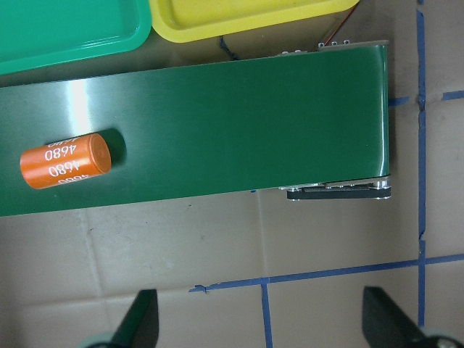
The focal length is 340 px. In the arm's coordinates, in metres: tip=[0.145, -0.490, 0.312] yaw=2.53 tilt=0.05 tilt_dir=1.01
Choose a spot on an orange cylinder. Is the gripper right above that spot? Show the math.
Orange cylinder: at (77, 159)
Spot straight below the gripper: (243, 194)
Gap right in the image ≈ -0.176 m
Gap up in the image ≈ 0.049 m
Image right, in the arm's axes = (cos(yaw), sin(yaw)) = (cos(2.53), sin(2.53)) = (-0.819, 0.574)
Image up, in the arm's axes = (-sin(yaw), cos(yaw)) = (-0.574, -0.819)
Move = gap right × image right + gap up × image up = -0.176 × (-0.819, 0.574) + 0.049 × (-0.574, -0.819) = (0.116, -0.141) m
Goal = tip + move = (0.145, -0.490) + (0.116, -0.141) = (0.261, -0.631) m
Length of the move = √(0.116² + (-0.141)²) = 0.183 m
Lined up (within 0.02 m)? 0.183 ≥ 0.02, so no
